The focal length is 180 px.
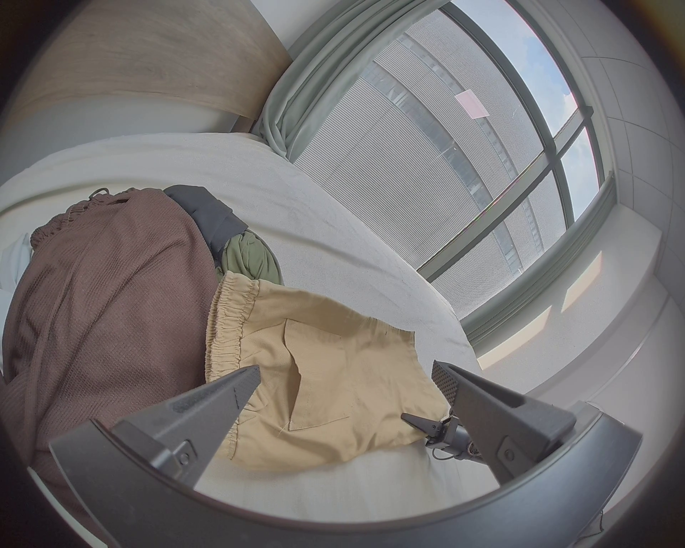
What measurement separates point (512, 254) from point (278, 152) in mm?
1952

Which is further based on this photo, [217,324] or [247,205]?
[247,205]

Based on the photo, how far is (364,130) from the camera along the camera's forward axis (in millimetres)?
946

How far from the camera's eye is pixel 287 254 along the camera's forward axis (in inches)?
15.08

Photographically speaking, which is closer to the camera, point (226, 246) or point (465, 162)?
point (226, 246)

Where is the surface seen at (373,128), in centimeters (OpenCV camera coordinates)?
(19.1, -89.0, 93.9)

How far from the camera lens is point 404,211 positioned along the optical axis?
4.067 feet

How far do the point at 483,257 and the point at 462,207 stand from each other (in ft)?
1.508

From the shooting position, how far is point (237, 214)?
1.106 ft

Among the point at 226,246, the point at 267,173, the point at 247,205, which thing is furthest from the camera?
the point at 267,173

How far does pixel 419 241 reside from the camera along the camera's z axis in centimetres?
137.3

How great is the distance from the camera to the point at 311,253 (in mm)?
452

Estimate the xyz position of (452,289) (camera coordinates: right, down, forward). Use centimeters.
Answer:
(97.1, 13.5, 147.6)

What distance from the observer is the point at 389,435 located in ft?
0.702

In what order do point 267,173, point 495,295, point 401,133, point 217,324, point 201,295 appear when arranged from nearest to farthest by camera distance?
point 217,324, point 201,295, point 267,173, point 401,133, point 495,295

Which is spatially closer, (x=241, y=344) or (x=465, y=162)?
(x=241, y=344)

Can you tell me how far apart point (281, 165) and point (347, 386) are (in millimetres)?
924

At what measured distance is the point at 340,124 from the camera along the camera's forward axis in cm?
92.4

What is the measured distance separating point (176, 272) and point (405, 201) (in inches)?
51.74

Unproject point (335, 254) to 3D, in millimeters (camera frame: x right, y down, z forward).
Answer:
(-20, -56, 536)

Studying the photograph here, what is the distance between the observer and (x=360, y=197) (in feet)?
3.880

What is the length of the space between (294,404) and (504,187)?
1.820 metres

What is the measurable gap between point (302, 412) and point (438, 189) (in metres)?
1.424
